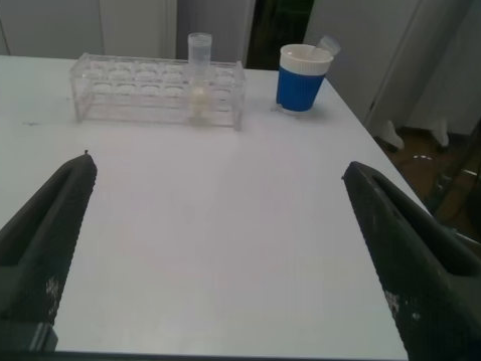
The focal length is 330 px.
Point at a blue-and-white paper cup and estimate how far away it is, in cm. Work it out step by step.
Location: (306, 59)
Endpoints: (301, 110), (307, 45)
Size in pixels = sqrt((307 - 301)**2 + (110 - 45)**2) = 65 px
Physical size ~ 10.0 cm
Distance from the camera = focal length * physical size / size in pixels = 330 * 10.0 / 65 = 50.8 cm
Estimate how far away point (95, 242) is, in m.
0.31
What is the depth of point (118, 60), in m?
0.49
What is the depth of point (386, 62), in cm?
142.5
